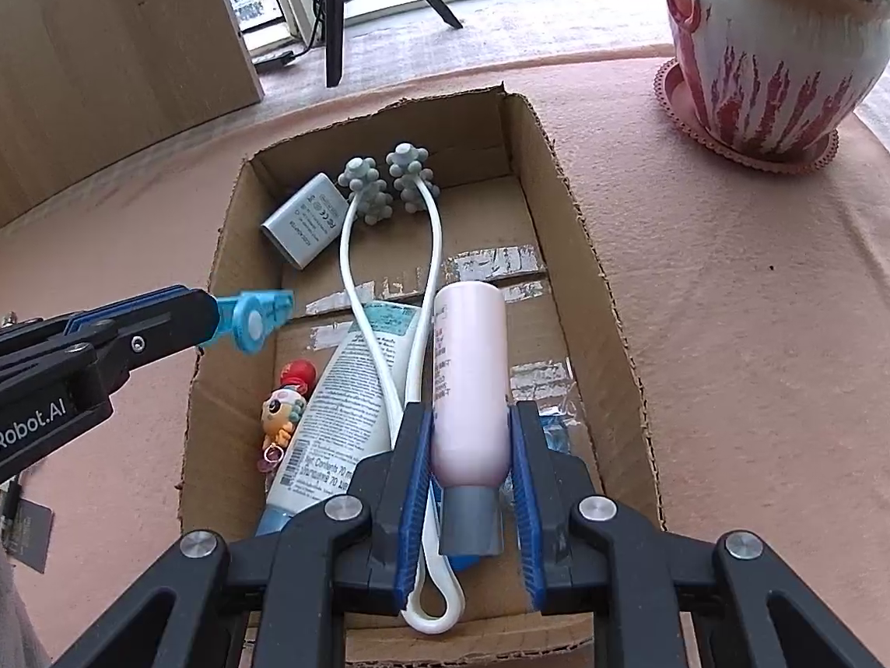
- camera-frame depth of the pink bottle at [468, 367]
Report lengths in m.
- Its depth is about 0.116 meters.
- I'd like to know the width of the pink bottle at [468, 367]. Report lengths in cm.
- Maybe 1.8 centimeters.
